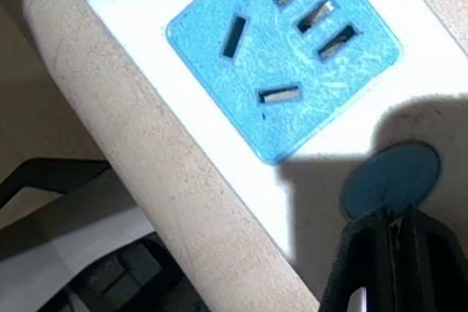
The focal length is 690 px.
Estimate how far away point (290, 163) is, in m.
0.145
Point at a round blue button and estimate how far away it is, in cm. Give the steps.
Position in the image: (391, 176)
Opposite edges: (339, 195), (441, 166)
Size in the image = sqrt((441 - 339)**2 + (195 - 166)**2) = 106 px
Physical size ~ 2.2 cm
Depth = focal length * physical size / size in the image = 690 * 2.2 / 106 = 14.3 cm
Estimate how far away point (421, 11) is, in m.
0.138
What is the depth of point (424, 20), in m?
0.138
